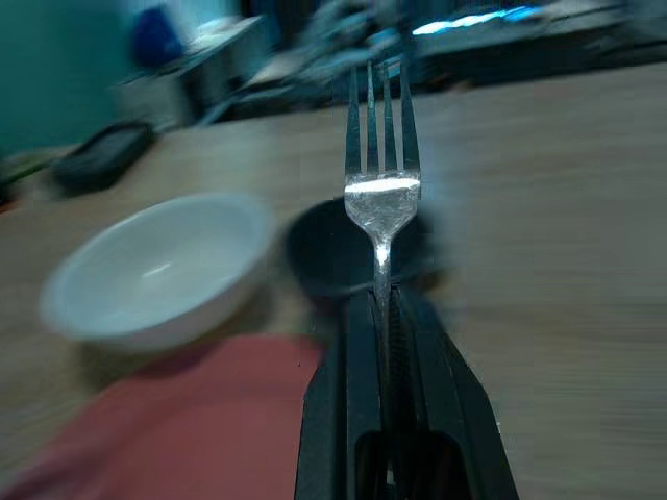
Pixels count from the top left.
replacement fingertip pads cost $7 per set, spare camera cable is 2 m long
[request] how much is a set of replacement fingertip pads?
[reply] A set of replacement fingertip pads costs $7.
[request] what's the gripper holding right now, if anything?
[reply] a metal fork
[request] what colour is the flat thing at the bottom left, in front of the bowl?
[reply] It's a pinkish red.
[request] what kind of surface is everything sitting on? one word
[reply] table
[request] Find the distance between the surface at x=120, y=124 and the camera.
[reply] 69.3 centimetres
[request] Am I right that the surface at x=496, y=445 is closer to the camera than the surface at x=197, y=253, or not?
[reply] Yep
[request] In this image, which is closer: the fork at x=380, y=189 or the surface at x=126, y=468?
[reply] The fork at x=380, y=189
